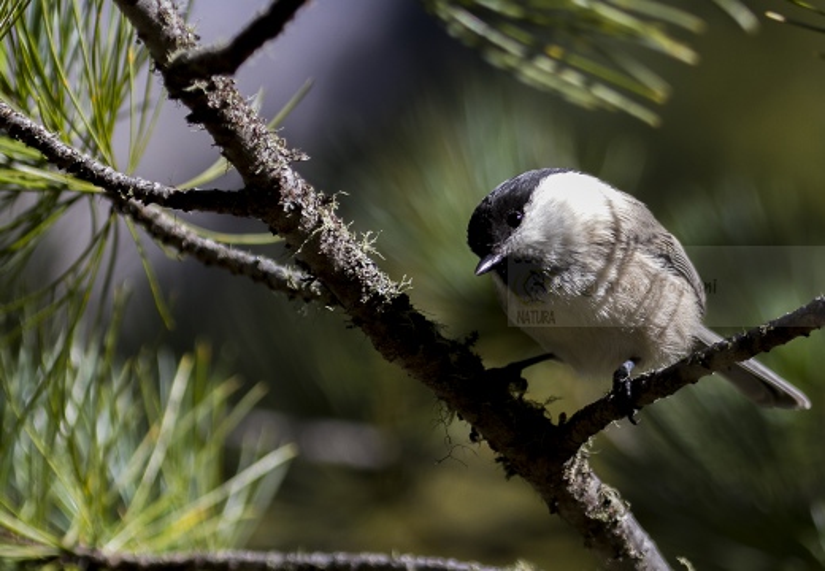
Edge to edge, the willow tit near (598, 279) spans 5.1 centimetres.
Seen from the camera, the twig near (224, 254) lies at a depth of 33.4 centimetres.
The z-distance from the camera to the willow tit near (598, 279) is 40.7 centimetres.
